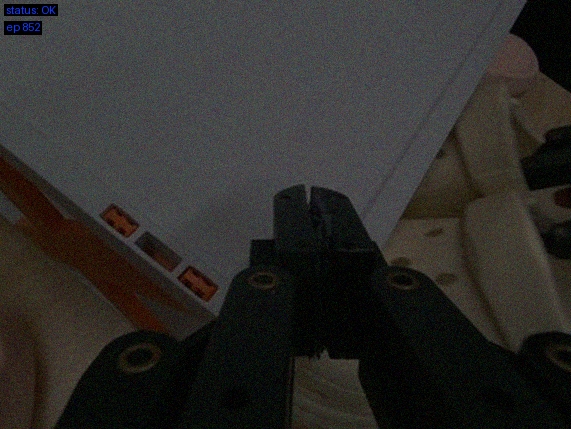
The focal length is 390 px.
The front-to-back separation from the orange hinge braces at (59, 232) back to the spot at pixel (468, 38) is 2.6 centimeters.
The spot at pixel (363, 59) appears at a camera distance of 15.4 centimeters.
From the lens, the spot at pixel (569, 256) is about 19.4 centimeters away.
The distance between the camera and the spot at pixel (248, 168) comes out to 11.9 centimeters.
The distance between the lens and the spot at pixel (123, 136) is 11.3 centimeters.
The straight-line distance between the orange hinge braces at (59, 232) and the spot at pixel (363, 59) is 13.9 centimeters.
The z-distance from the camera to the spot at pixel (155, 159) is 11.2 centimeters.
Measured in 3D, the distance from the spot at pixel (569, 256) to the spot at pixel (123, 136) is 20.9 centimeters.
